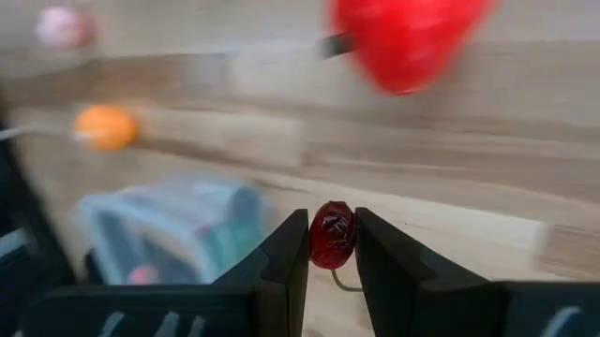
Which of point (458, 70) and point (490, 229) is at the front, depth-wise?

Point (458, 70)

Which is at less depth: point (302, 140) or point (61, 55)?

Point (302, 140)

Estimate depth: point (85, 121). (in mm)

279 millimetres

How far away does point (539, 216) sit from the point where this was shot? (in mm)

159 millimetres

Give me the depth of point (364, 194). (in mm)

204 millimetres

